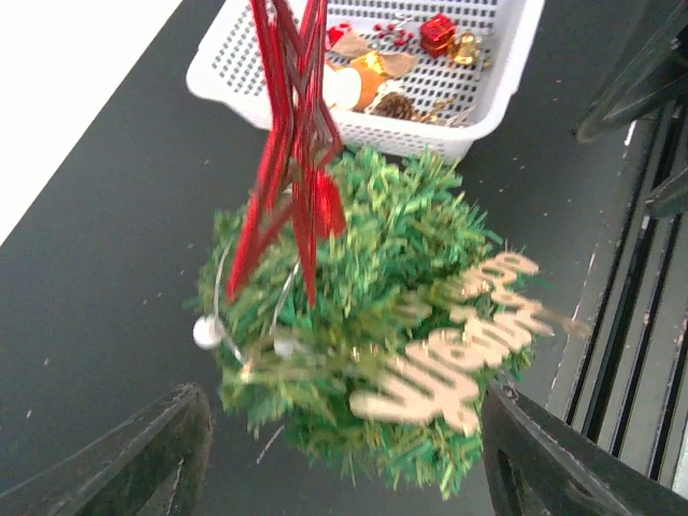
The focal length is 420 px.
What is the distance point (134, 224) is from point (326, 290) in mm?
465

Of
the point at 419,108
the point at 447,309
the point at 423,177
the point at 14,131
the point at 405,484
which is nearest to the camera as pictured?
the point at 447,309

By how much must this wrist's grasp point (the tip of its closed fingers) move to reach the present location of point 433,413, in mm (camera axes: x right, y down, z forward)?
(24, 10, 25)

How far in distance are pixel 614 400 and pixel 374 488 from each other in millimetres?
223

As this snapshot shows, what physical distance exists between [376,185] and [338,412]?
92 millimetres

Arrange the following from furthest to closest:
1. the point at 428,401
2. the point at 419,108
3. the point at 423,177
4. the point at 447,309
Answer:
the point at 419,108
the point at 423,177
the point at 447,309
the point at 428,401

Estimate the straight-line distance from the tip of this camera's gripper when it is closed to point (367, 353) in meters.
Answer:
0.058

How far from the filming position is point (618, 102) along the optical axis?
194 mm

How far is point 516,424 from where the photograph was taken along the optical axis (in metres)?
0.076

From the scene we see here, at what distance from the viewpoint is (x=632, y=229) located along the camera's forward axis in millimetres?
415

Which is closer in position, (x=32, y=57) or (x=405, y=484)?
(x=405, y=484)

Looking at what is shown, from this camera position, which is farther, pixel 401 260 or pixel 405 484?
pixel 405 484

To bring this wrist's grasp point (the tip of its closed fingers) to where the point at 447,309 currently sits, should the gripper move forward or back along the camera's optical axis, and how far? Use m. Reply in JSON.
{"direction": "forward", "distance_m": 0.078}

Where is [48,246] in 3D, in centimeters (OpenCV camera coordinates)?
(-39.7, -1.9, 56.0)

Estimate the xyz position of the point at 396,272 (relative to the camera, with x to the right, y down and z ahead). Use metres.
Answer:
(0.022, 0.005, 0.188)

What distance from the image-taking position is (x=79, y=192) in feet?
1.916

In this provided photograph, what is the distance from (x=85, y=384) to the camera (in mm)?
474

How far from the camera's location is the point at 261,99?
434 mm

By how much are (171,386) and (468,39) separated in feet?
1.722

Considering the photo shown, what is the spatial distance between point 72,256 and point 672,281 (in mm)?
677

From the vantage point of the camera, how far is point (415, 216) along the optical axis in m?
0.193

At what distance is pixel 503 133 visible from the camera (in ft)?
1.575

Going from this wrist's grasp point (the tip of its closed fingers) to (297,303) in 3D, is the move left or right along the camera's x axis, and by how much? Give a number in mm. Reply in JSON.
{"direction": "left", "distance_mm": 22}

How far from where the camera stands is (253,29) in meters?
0.532

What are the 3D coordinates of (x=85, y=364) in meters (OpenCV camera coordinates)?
(-0.300, 0.120, 0.483)

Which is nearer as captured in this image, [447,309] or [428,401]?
[428,401]

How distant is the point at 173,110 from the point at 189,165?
108 millimetres
